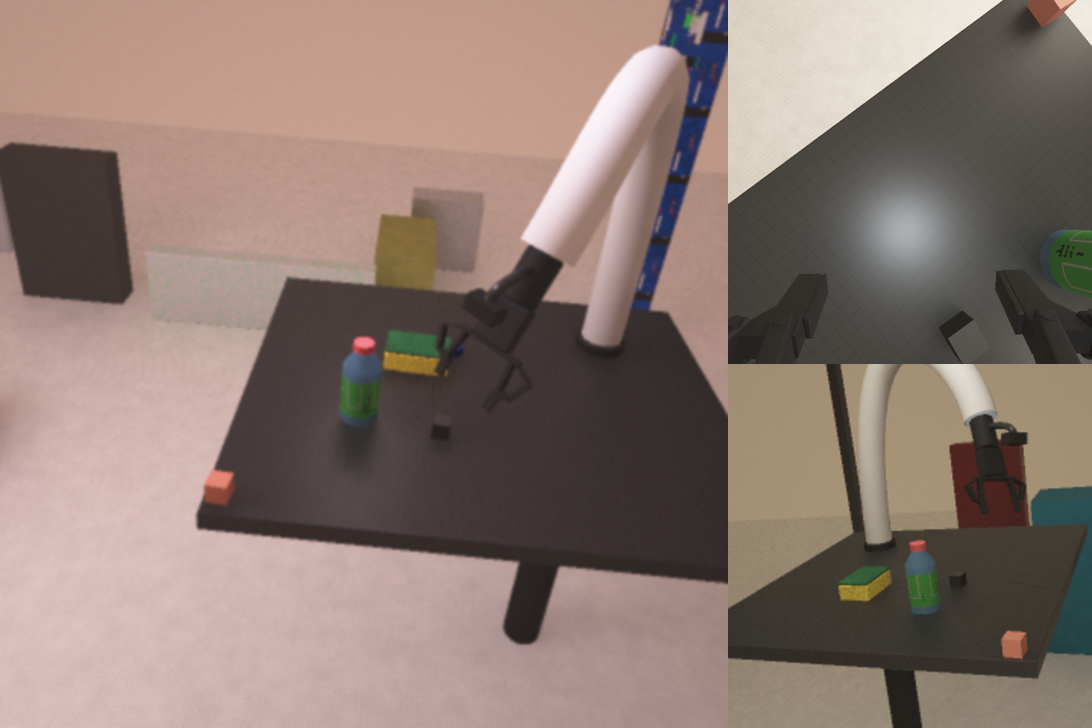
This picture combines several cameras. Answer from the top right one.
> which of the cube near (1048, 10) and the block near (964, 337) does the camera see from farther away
I think the cube.
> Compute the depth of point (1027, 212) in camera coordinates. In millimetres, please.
309mm, roughly.
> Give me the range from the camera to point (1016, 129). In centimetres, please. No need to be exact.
I'd estimate 32cm.
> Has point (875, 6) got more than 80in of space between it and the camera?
No
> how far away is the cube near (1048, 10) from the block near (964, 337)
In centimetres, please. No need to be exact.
33cm
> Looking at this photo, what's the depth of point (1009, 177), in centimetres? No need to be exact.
Looks like 31cm.
